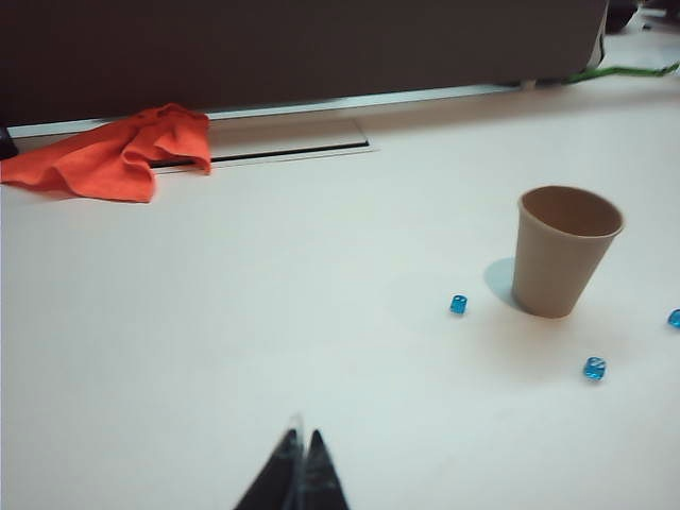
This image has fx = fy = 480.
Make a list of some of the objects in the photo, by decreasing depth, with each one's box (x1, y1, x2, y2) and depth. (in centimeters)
- green cable: [564, 62, 680, 84], 89.2 cm
- red cloth: [0, 103, 210, 202], 60.5 cm
- blue dice: [449, 294, 468, 314], 41.1 cm
- blue dice: [583, 357, 607, 380], 35.6 cm
- brown paper cup: [513, 186, 624, 318], 34.8 cm

